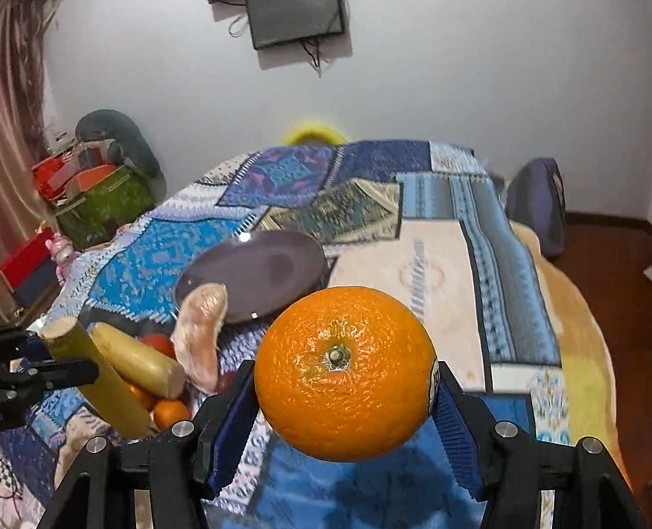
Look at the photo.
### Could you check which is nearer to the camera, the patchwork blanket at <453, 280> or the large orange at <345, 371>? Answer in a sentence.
Of the large orange at <345, 371> and the patchwork blanket at <453, 280>, the one nearer the lens is the large orange.

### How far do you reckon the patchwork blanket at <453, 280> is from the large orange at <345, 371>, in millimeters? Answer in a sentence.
The direct distance between the patchwork blanket at <453, 280> and the large orange at <345, 371> works out to 279 mm.

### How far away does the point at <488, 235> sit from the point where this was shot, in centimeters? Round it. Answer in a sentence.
Seen from the camera, the point at <488, 235> lies at a depth of 40 cm.

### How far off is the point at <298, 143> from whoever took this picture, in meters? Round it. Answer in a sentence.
The point at <298, 143> is at a depth of 1.39 m.

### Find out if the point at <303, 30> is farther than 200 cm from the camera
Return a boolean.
false

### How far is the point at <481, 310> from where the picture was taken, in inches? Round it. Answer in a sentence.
Along the camera's viewing axis, the point at <481, 310> is 11 in out.

